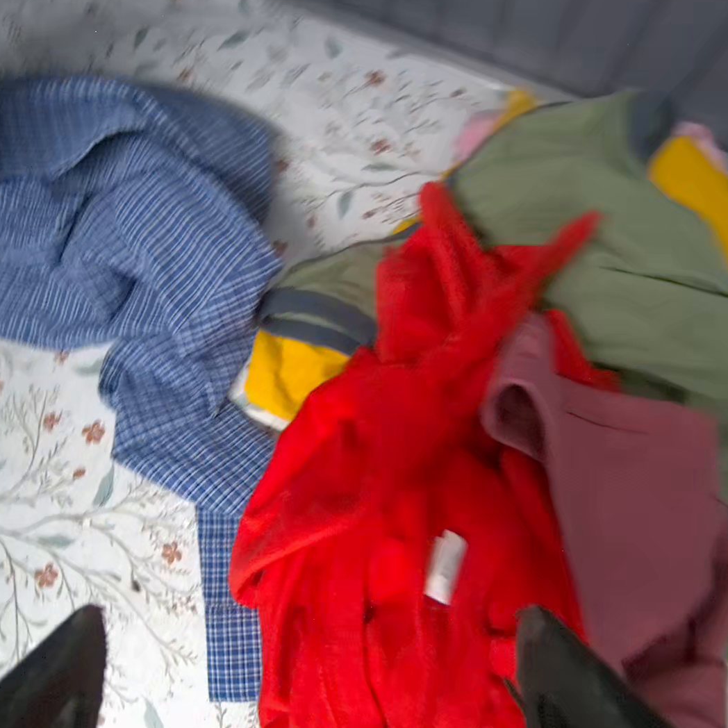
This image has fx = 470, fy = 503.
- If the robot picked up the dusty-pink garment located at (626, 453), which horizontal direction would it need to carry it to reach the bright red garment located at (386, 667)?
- left
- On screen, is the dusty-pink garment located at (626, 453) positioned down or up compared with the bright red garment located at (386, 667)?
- up
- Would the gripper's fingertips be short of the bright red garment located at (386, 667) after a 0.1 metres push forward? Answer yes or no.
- no
